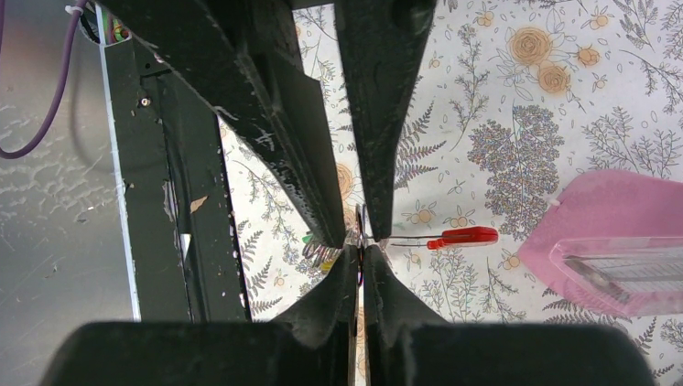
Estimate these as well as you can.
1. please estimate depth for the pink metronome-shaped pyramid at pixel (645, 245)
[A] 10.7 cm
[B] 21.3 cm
[B]
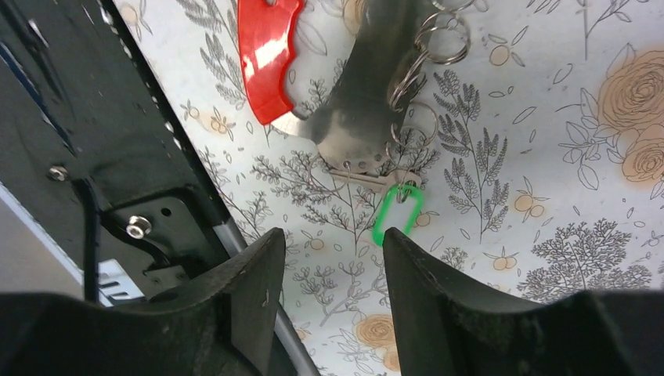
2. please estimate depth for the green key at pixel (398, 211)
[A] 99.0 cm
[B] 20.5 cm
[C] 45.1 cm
[B]
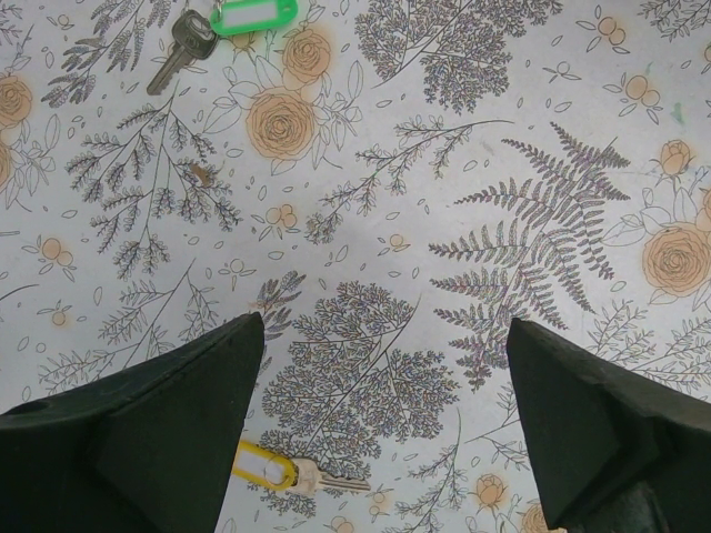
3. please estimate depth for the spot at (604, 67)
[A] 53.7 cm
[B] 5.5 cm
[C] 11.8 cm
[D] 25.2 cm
[D]
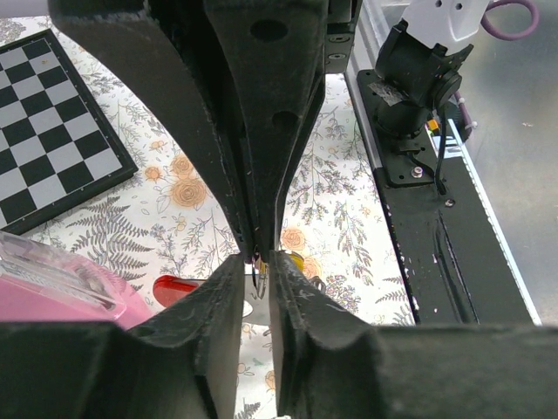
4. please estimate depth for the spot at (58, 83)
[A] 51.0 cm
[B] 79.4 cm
[A]
